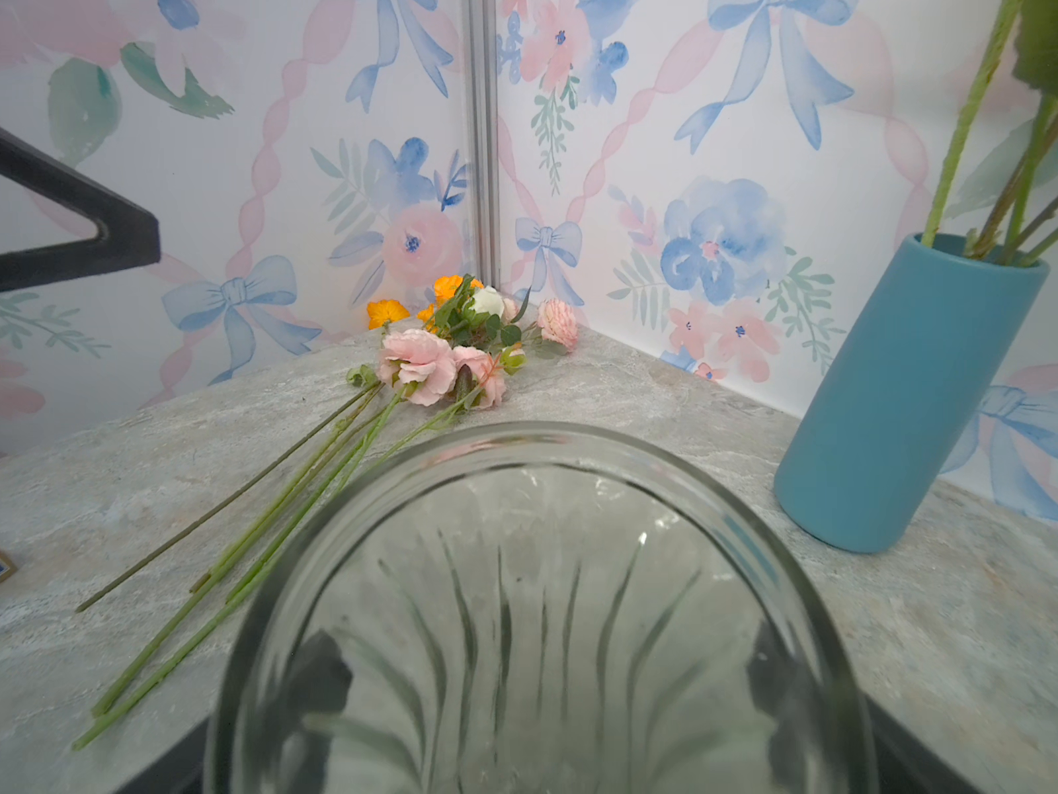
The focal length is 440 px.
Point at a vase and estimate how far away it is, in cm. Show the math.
Pixel: (920, 356)
Edges: (821, 540), (972, 260)
Size in the image = sqrt((972 - 821)^2 + (540 - 260)^2) = 318 px
Actual size: about 21.0 cm
Distance = focal length * actual size / size in the image = 440 * 21.0 / 318 = 29.1 cm
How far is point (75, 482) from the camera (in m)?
0.385
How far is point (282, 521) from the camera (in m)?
0.360
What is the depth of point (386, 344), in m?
0.436
